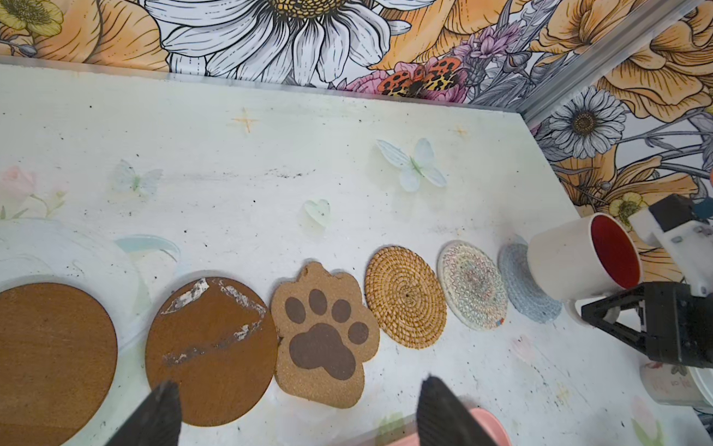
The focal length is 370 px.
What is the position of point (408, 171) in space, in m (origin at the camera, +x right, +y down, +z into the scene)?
(0.069, -0.071, 0.536)

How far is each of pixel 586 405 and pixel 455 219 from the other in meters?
0.254

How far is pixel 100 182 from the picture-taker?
311 millimetres

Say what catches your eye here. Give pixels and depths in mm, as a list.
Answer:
- pale blue woven round coaster (529, 293): 542 mm

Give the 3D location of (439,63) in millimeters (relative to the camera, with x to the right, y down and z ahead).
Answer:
(127, -239, 593)

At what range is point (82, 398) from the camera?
0.794 ft

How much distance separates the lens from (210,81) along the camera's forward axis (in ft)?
1.427

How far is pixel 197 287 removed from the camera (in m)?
0.310

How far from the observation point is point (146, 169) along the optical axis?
339mm

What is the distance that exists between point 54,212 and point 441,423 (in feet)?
1.123

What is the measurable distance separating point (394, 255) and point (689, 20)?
1.936ft

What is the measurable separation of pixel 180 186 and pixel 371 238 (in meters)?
0.224

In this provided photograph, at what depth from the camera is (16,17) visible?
30.1cm

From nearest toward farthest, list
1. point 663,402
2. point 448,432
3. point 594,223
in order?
1. point 448,432
2. point 594,223
3. point 663,402

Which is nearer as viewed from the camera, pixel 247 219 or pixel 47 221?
pixel 47 221

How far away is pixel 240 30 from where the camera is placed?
16.00 inches

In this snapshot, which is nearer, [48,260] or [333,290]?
[48,260]

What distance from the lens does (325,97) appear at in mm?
515
